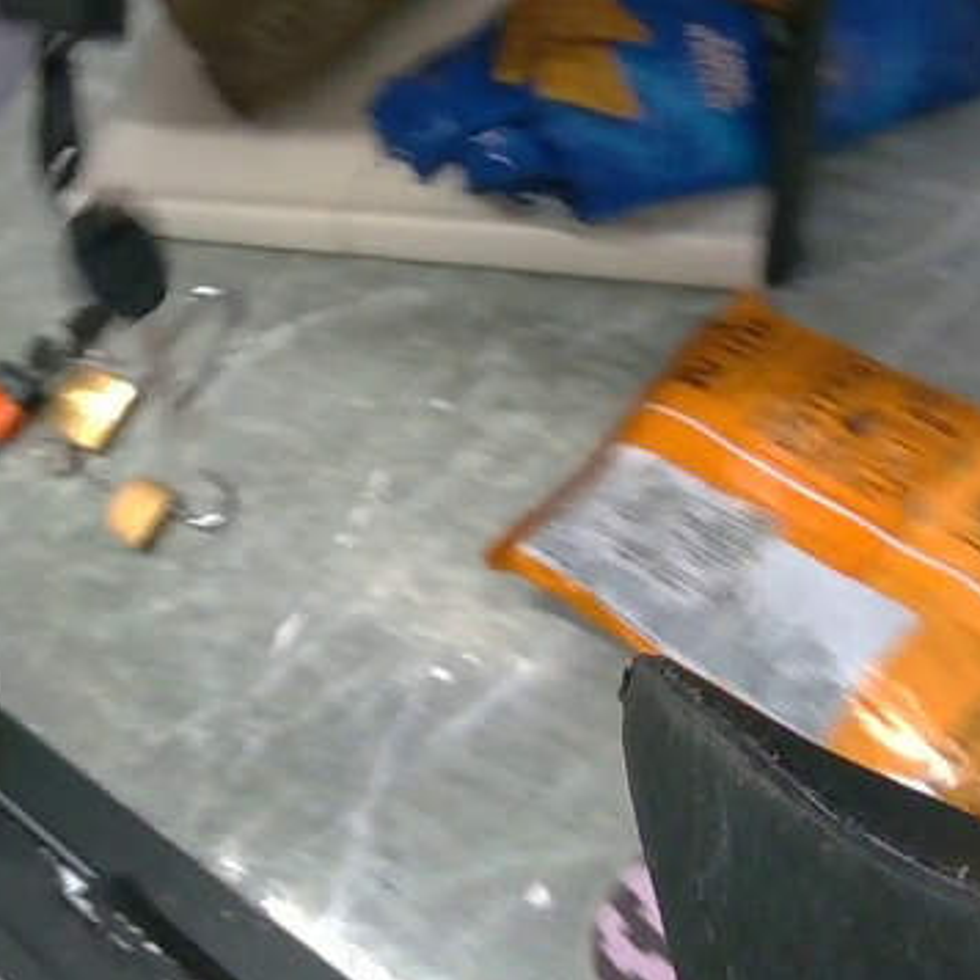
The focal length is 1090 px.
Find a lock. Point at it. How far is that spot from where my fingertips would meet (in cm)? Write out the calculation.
Where the fingertips would meet: pixel (311, 676), depth ≈ 14.9 cm
Lock: pixel (94, 397), depth ≈ 66.1 cm
Ahead = object depth − fingertip depth = 66.1 − 14.9 = 51.2 cm
Right of the fingertips ≈ -15.1 cm
Down from the fingertips ≈ -10.6 cm
Total distance = √(ahead² + right² + down²) = √(51.2² + (-15.1)² + (-10.6)²) = 54.4 cm
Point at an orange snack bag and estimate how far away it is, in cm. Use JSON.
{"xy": [940, 590], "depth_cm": 37.7}
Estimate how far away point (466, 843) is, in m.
0.46
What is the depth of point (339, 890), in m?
0.48
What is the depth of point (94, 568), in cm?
61.9
